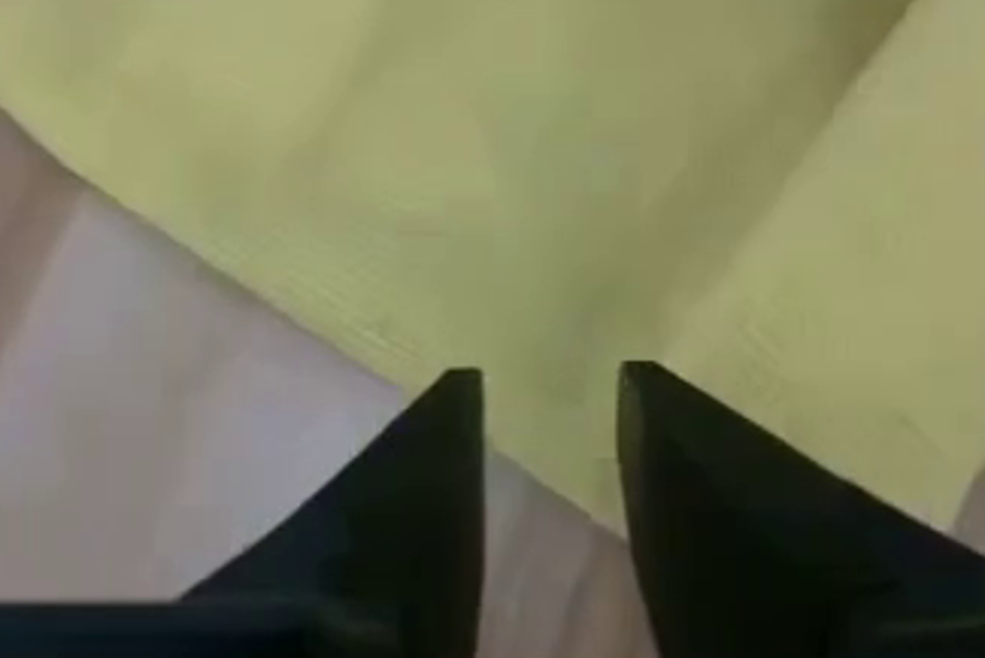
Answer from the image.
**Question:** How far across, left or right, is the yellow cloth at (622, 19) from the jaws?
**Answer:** Right by 2.0 centimetres.

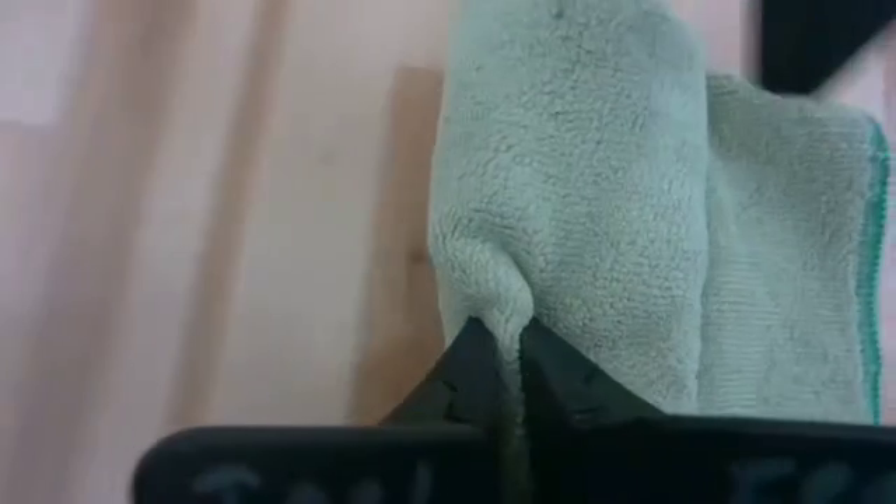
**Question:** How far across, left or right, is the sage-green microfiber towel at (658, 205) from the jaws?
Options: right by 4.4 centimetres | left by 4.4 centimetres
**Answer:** right by 4.4 centimetres

